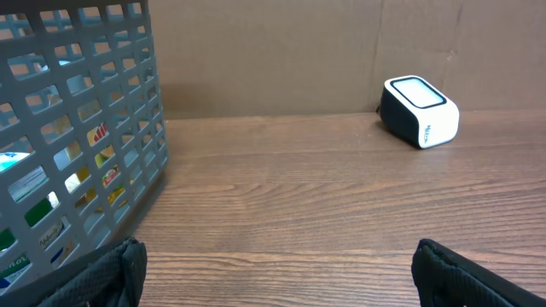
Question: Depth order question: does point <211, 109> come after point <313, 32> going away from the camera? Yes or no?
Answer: Yes

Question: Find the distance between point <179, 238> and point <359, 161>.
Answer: ~290 millimeters

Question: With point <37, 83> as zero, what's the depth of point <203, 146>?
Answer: ~338 millimeters

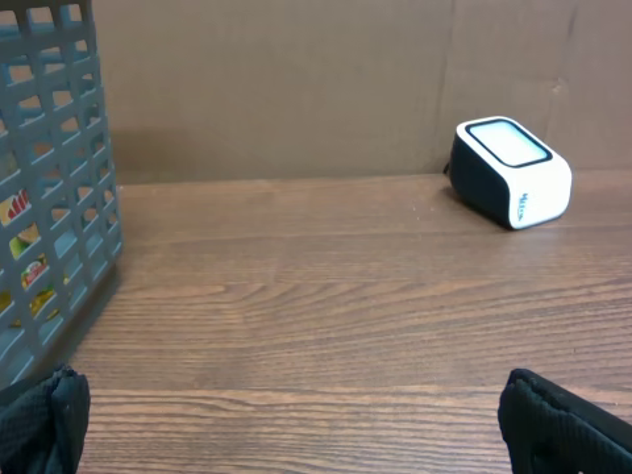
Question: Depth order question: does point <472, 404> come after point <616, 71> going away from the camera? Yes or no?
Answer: No

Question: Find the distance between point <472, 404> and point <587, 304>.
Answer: ~161 millimeters

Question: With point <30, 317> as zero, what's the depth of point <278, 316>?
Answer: ~110 millimeters

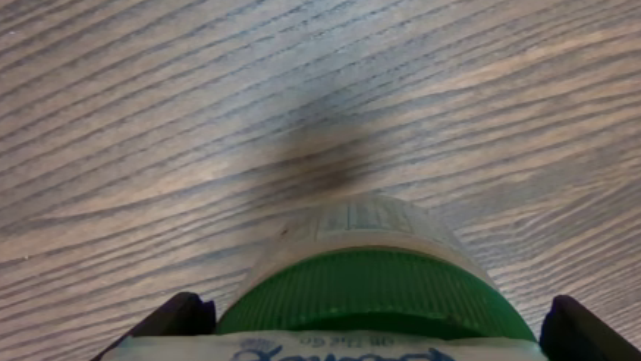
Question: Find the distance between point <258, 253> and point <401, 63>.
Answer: ~105 millimeters

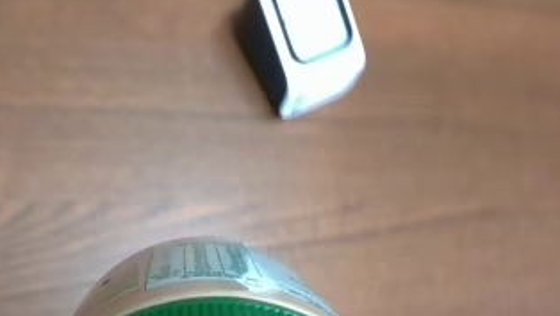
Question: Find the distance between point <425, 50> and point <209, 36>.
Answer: ~249 millimeters

